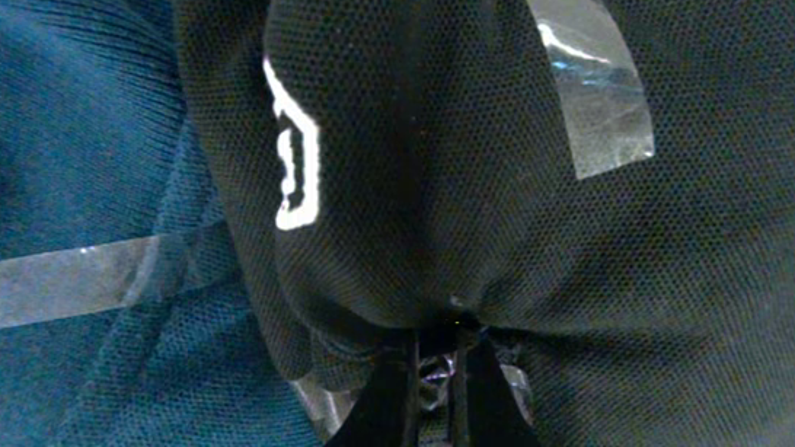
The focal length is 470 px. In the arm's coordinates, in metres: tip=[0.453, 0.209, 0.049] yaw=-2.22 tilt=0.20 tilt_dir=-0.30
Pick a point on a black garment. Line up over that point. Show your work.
Black garment: pixel (671, 274)
Going straight down, the gripper lands at: (415, 356)
Offset right in the image ~ 0.046 m
Offset up in the image ~ 0.021 m
Image right, in the arm's axes = (cos(yaw), sin(yaw)) = (cos(-2.22), sin(-2.22)) = (-0.605, -0.797)
Image up, in the arm's axes = (-sin(yaw), cos(yaw)) = (0.797, -0.605)
Move = offset right * image right + offset up * image up = 0.046 * (-0.605, -0.797) + 0.021 * (0.797, -0.605) = (-0.011, -0.049) m
Target = tip + move = (0.453, 0.209) + (-0.011, -0.049) = (0.442, 0.160) m
Distance to move = sqrt((-0.011)**2 + (-0.049)**2) = 0.050 m
Lined up to begin with (within 0.02 m)? 0.050 >= 0.02, so no
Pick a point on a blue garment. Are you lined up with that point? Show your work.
Blue garment: pixel (82, 175)
Going straight down, the gripper lands at: (415, 356)
Offset right in the image ~ -0.061 m
Offset up in the image ~ 0.037 m
Image right, in the arm's axes = (cos(yaw), sin(yaw)) = (cos(-2.22), sin(-2.22)) = (-0.605, -0.797)
Image up, in the arm's axes = (-sin(yaw), cos(yaw)) = (0.797, -0.605)
Move = offset right * image right + offset up * image up = -0.061 * (-0.605, -0.797) + 0.037 * (0.797, -0.605) = (0.066, 0.026) m
Target = tip + move = (0.453, 0.209) + (0.066, 0.026) = (0.519, 0.235) m
Distance to move = sqrt(0.066**2 + 0.026**2) = 0.071 m
Lined up (within 0.02 m)? 0.071 >= 0.02, so no
